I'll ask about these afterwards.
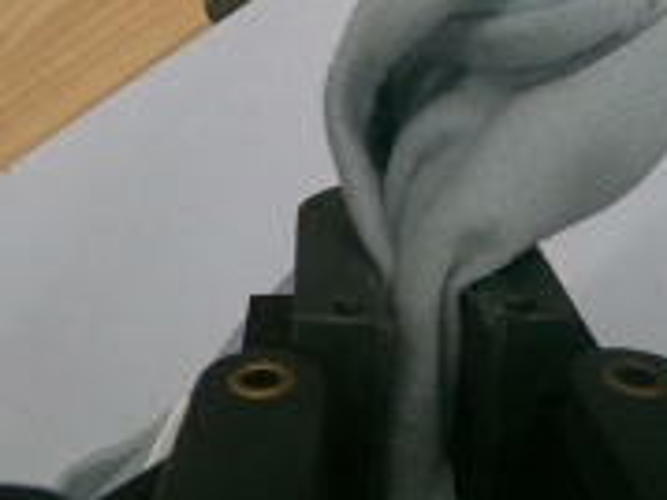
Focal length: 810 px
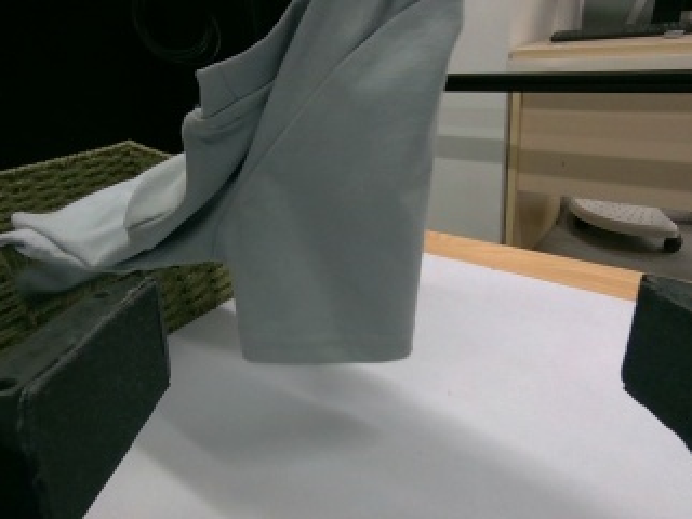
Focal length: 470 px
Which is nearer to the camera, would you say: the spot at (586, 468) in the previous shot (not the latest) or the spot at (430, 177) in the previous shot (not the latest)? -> The spot at (586, 468) in the previous shot (not the latest)
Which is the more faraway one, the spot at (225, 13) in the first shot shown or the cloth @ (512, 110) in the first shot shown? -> The spot at (225, 13) in the first shot shown
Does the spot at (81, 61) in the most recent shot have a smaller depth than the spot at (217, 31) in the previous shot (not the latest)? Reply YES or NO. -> NO
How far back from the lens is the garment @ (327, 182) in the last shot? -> 22.5 cm
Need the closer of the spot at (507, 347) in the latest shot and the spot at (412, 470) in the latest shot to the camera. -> The spot at (412, 470) in the latest shot
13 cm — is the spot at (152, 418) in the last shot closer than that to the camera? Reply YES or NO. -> NO
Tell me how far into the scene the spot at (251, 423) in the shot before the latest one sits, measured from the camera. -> 6.8 cm
